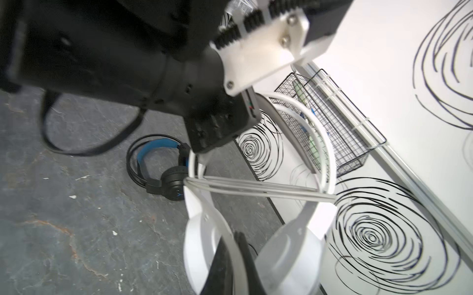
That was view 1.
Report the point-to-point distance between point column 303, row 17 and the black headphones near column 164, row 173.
16.7 inches.
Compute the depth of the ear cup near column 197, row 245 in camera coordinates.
6.4 inches.
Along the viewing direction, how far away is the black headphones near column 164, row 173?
17.1 inches.
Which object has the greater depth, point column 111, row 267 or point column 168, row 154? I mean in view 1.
Point column 168, row 154.
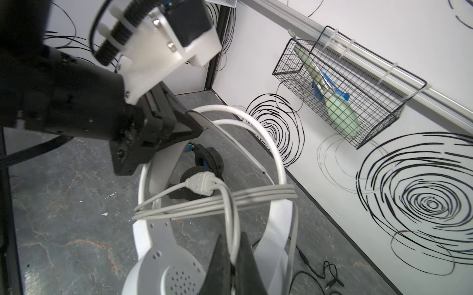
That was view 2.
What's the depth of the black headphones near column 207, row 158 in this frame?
18.5 inches.
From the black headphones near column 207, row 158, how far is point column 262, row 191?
13.4 inches.
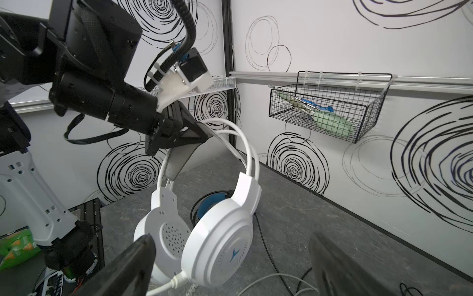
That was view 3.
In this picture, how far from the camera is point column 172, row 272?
7.6 inches.
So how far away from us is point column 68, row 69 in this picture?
7.0 inches.
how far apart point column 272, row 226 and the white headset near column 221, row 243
17.8 inches.
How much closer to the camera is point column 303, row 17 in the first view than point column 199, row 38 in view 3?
26.5 inches.
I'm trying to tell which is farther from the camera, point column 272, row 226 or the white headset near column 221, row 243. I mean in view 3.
Point column 272, row 226.
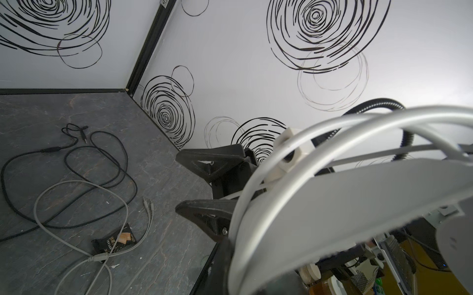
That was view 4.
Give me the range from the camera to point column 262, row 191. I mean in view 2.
5.6 inches.
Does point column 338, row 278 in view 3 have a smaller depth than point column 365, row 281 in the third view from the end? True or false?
True.
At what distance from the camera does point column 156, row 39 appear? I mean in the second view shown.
5.0 inches.
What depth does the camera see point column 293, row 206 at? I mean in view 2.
5.7 inches.
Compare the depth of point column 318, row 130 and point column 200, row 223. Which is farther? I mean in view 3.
Point column 318, row 130.
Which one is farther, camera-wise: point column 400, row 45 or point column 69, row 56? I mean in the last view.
Point column 69, row 56.
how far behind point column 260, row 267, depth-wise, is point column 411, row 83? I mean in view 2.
9.7 inches.
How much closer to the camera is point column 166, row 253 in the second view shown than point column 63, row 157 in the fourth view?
10.9 inches.
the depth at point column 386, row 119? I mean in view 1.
17.6 inches.
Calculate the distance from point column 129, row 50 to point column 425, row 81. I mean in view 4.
39.4 inches.
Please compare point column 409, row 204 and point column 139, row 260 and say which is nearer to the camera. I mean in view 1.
Point column 139, row 260.
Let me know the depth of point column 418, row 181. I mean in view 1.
16.1 inches.
